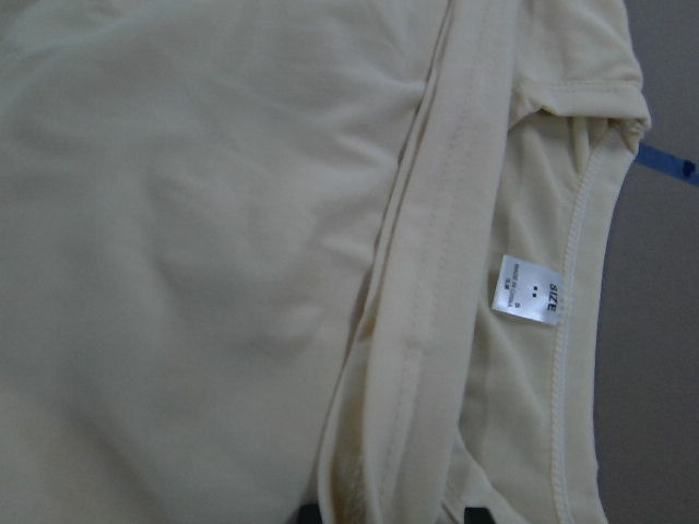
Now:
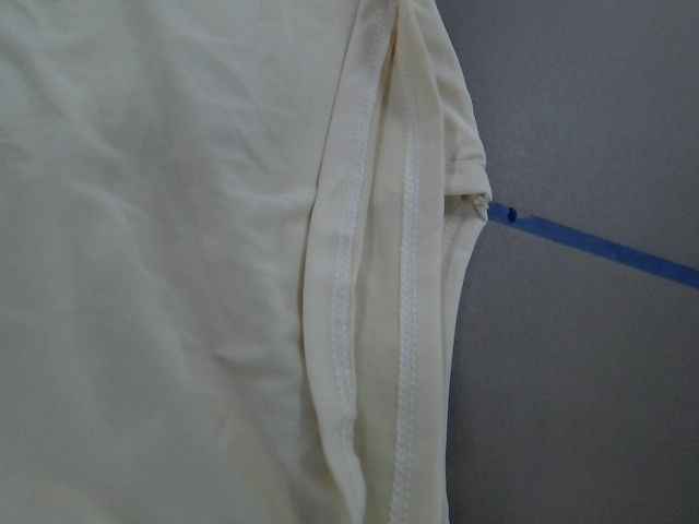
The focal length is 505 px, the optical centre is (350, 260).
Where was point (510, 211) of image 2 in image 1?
[686, 164]
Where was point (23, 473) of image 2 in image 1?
[174, 444]
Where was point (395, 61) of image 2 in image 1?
out of view
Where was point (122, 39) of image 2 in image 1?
out of view
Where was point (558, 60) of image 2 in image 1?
out of view
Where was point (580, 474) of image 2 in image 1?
out of view
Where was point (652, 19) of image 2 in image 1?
out of view
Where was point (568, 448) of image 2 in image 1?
out of view
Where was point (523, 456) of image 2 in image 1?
out of view
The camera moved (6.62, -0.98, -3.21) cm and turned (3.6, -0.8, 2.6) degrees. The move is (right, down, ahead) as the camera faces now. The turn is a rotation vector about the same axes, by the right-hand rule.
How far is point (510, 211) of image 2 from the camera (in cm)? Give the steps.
In image 1: (686, 164)
Lens distortion: small
Without the rotation = (686, 164) rotated by (-3.6, 0.8, -2.6) degrees = (689, 181)
Shift in x = 689 - 510 = 179 px
Pixels from centre = 689 - 350 = 339 px
Depth = (focal length · move right - pixels from centre · move ahead) / shift = (505 · 6.62 - 339 · (-3.21)) / 179 = (3343.1 - (-1088.19)) / 179 = 4431.29 / 179 = 24.8 cm
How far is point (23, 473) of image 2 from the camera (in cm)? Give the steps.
In image 1: (174, 444)
Lens distortion: small
Without the rotation = (174, 444) rotated by (-3.6, 0.8, -2.6) degrees = (187, 488)
Shift in x = 187 - 23 = 164 px
Pixels from centre = 187 - 350 = -163 px
Depth = (focal length · move right - pixels from centre · move ahead) / shift = (505 · 6.62 - (-163) · (-3.21)) / 164 = (3343.1 - 523.23) / 164 = 2819.87 / 164 = 17.2 cm
